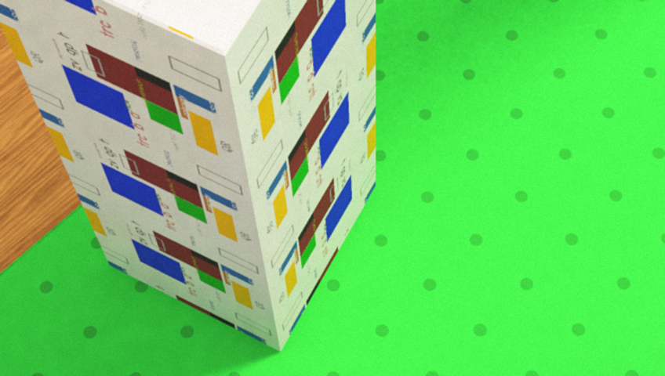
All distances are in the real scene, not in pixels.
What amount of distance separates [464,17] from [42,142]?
3.339 ft

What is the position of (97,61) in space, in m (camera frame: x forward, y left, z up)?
(0.360, 0.060, 0.032)

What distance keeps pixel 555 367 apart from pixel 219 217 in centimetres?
15.4

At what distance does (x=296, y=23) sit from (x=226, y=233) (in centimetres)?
9.1

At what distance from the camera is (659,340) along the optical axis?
508 millimetres

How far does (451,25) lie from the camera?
56.7 centimetres

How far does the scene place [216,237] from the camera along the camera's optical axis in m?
0.434

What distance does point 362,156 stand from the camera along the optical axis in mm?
494

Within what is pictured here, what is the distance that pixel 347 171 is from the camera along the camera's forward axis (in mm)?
482

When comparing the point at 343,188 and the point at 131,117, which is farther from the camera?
the point at 343,188

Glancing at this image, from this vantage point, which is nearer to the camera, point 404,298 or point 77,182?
point 77,182

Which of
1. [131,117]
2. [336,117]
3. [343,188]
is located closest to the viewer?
[131,117]

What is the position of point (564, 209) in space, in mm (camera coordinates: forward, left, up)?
(531, -87, -8)

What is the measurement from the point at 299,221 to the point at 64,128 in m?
0.081

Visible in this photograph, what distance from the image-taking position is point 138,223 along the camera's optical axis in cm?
46.2

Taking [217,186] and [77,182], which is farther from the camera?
[77,182]

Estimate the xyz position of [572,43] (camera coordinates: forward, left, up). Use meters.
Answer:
(0.562, -0.096, 0.058)

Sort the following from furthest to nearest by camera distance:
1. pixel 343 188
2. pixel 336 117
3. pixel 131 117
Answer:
1. pixel 343 188
2. pixel 336 117
3. pixel 131 117

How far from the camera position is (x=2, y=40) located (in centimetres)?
157.4

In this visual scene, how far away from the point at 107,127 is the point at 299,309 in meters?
0.135

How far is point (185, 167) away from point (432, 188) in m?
0.163

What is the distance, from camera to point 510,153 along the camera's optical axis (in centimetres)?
54.1

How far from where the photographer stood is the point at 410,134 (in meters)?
0.546
